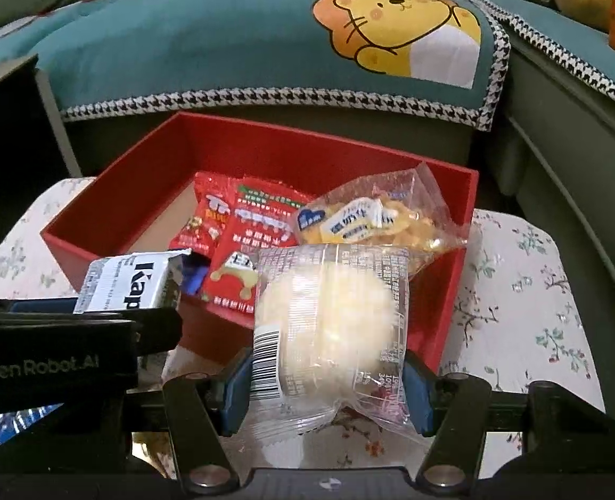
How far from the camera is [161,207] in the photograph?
0.37m

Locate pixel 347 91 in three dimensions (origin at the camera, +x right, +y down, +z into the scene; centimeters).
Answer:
(5.3, -21.9, 51.9)

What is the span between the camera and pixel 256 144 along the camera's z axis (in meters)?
0.35

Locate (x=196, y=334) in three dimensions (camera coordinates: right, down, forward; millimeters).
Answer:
(-68, 51, 234)

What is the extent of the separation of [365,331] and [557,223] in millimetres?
444

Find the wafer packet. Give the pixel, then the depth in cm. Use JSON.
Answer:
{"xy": [131, 283], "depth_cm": 17.5}

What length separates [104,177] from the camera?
299 millimetres

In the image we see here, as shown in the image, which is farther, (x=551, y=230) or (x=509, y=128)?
(x=509, y=128)

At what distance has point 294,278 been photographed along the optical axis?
5.61 inches

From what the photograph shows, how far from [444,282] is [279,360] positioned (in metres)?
0.13

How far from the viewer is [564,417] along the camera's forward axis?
0.223 feet

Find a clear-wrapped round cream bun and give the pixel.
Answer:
(328, 320)

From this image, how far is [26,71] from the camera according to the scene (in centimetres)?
44.5

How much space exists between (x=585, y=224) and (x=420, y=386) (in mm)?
375

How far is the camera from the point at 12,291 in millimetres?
308

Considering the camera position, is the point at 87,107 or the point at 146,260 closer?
the point at 146,260

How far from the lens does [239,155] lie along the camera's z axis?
370mm

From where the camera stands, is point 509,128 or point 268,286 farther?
point 509,128

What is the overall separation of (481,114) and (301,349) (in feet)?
1.69
